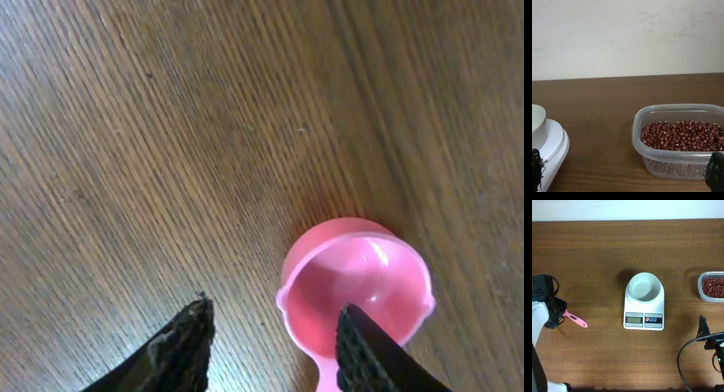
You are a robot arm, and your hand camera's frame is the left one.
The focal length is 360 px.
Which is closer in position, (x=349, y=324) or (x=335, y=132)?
(x=349, y=324)

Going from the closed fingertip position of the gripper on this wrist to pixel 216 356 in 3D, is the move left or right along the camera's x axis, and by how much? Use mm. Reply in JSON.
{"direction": "left", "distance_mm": 21}

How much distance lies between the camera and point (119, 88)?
11.2 cm

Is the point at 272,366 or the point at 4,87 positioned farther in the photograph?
the point at 272,366

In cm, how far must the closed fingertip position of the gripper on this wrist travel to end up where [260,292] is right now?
3.5

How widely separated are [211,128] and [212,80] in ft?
0.049

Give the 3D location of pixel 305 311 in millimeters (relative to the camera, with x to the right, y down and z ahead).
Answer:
(15, 39, 120)

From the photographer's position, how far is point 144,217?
0.121 m

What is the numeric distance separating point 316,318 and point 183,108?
3.29 inches

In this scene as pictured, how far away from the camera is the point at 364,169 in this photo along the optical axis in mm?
121

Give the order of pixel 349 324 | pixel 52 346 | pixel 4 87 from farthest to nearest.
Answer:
pixel 52 346, pixel 4 87, pixel 349 324

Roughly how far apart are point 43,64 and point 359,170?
4.12 inches

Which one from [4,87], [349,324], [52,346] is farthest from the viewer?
[52,346]

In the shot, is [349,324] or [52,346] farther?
[52,346]

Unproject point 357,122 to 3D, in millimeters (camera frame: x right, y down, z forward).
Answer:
(32, -25, 117)

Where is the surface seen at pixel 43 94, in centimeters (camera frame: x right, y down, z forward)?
(-6.7, -3.1, 11.1)

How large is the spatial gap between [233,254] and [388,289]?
5.5cm

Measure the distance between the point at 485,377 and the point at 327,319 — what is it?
81 mm

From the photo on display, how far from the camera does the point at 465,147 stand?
0.397 feet

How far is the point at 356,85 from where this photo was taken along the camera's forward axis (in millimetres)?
114

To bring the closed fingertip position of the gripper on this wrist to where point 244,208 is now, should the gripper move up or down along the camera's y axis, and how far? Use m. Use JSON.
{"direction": "up", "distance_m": 0.030}

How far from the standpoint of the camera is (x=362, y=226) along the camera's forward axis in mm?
107

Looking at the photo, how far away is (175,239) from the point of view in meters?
0.123

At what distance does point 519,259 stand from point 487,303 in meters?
0.021

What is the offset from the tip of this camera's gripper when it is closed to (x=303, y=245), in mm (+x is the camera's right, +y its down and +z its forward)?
(9, -18, 17)

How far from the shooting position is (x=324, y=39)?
111mm

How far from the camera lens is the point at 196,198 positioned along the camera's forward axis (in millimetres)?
120
